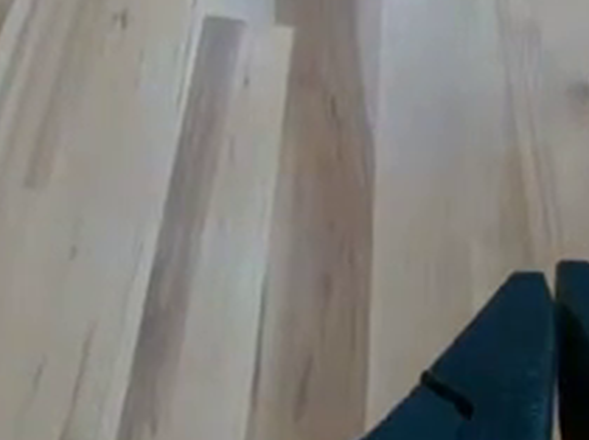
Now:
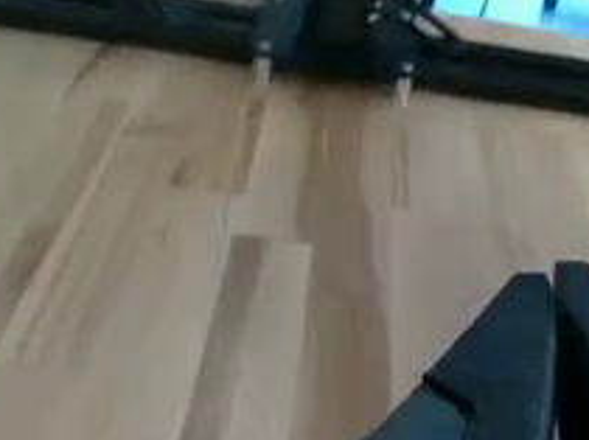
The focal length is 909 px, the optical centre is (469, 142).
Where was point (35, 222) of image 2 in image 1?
out of view
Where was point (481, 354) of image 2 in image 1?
on the gripper
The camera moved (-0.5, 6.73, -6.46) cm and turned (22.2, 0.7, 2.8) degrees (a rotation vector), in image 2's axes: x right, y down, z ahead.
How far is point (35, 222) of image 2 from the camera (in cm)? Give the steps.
In image 1: out of view, so can't triangulate
Depth ≈ 47.8 cm
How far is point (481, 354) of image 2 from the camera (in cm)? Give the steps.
In image 1: it moves with the camera, so can't triangulate
Depth ≈ 7.8 cm
